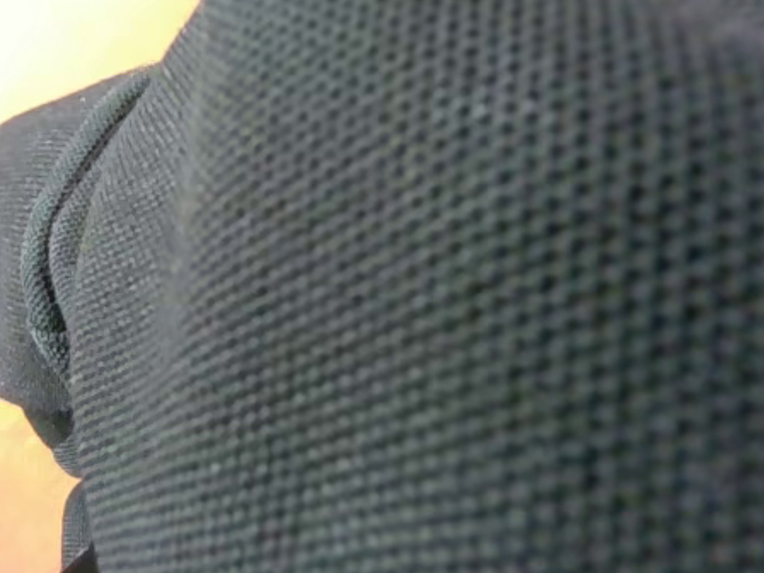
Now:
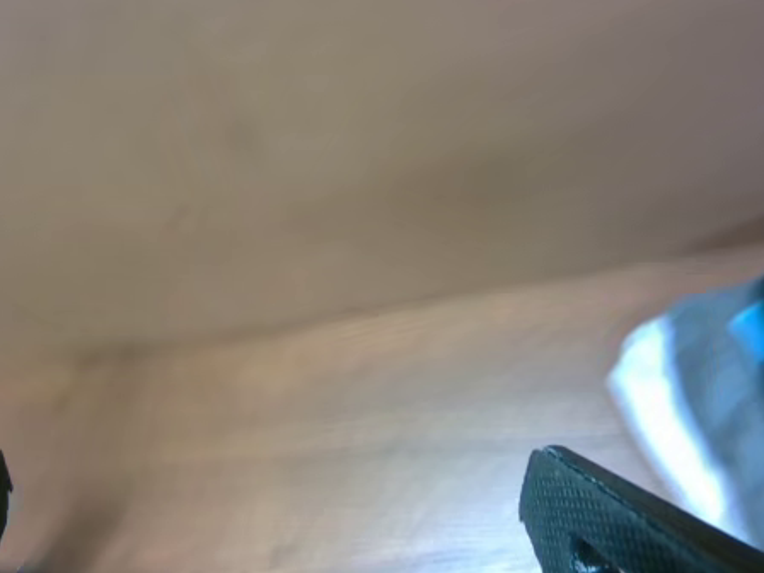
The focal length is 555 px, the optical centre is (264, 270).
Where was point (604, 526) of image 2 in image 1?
on the gripper
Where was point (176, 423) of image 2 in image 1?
out of view
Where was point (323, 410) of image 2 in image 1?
out of view
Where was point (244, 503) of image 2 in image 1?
out of view
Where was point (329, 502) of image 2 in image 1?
out of view
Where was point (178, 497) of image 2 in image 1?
out of view
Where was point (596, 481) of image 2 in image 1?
on the gripper
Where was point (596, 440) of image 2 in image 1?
out of view
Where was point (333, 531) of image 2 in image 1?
out of view
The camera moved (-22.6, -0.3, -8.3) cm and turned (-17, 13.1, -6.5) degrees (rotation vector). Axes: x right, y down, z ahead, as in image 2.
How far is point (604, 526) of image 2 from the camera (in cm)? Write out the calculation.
In image 1: it moves with the camera, so can't triangulate
Depth ≈ 7.4 cm
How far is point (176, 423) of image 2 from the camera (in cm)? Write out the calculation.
In image 1: out of view, so can't triangulate
Depth ≈ 69.0 cm
